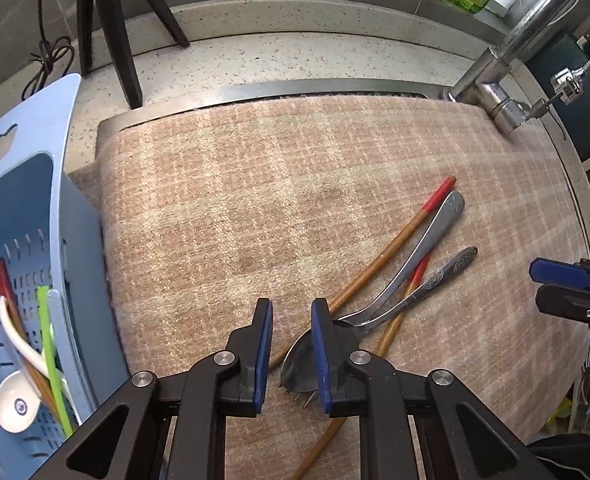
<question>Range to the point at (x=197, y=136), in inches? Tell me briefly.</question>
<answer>In this image, the depth of the point at (x=197, y=136) is roughly 6.1 in.</answer>
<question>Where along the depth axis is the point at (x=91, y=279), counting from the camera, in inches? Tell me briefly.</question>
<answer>The depth of the point at (x=91, y=279) is 4.5 in.</answer>
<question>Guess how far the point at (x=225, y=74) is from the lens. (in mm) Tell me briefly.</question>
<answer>The point at (x=225, y=74) appears at a camera distance of 220 mm.</answer>
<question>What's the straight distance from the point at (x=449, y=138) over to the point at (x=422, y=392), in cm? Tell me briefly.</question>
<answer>Straight-line distance, the point at (x=449, y=138) to the point at (x=422, y=392): 21.0 cm.</answer>
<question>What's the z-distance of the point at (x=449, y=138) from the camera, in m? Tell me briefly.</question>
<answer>From the viewpoint of this photo, the point at (x=449, y=138) is 0.195 m away.</answer>
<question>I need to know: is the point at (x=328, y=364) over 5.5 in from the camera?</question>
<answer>No</answer>
